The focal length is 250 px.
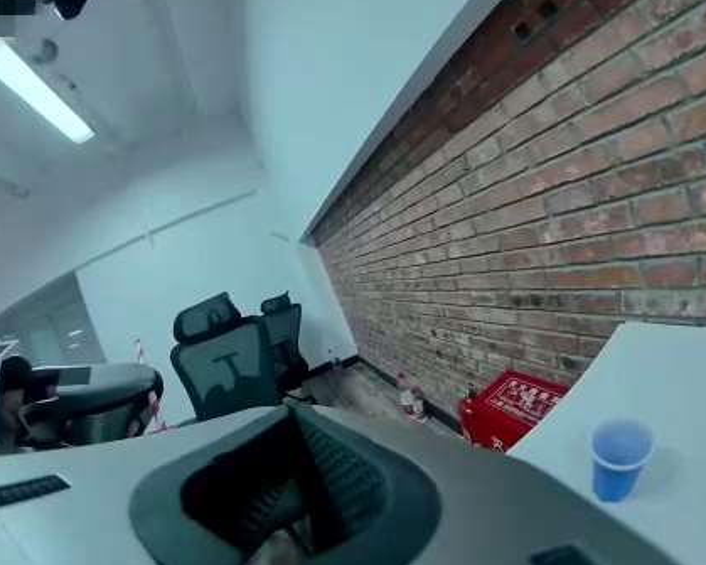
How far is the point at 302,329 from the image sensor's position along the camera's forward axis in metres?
2.847

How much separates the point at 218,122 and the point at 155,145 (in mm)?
831

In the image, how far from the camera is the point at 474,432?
919mm

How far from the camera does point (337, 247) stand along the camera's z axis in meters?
2.159

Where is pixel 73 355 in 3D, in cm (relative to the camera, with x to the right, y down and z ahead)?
(-347.0, 97.6, 196.9)

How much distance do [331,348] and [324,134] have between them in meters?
2.345

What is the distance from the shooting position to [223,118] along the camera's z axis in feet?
8.286

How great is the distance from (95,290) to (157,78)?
246.0 cm

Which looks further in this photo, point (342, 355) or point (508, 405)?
point (342, 355)

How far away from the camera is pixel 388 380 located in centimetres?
226.7

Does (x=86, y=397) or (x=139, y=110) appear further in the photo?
(x=139, y=110)

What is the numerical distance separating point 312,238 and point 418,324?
1.750 meters

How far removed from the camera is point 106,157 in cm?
201.5

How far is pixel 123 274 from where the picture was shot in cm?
215.5

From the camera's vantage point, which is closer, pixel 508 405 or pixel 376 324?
pixel 508 405

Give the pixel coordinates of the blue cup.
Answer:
(619, 457)

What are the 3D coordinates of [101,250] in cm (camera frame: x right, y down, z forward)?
(-285.5, -37.8, 204.2)

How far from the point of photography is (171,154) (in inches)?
91.51
